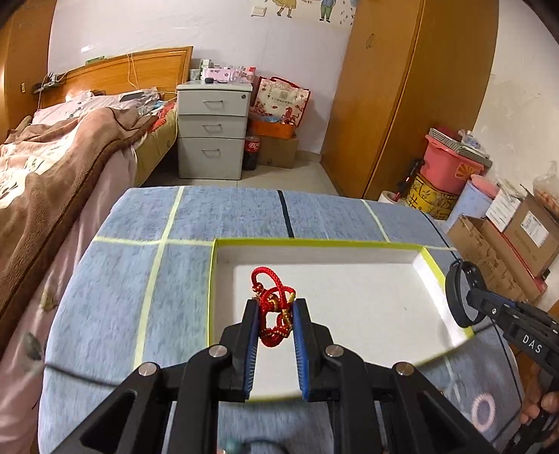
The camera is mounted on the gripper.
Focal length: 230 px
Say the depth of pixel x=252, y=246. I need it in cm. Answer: 23.5 centimetres
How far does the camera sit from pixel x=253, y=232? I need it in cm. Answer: 28.6 centimetres
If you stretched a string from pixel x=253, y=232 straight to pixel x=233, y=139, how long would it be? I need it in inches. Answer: 42.3 inches
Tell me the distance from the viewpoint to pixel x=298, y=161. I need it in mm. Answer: 1769 millimetres
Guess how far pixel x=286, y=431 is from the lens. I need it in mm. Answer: 121 millimetres
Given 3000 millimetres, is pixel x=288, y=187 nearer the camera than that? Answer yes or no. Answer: yes
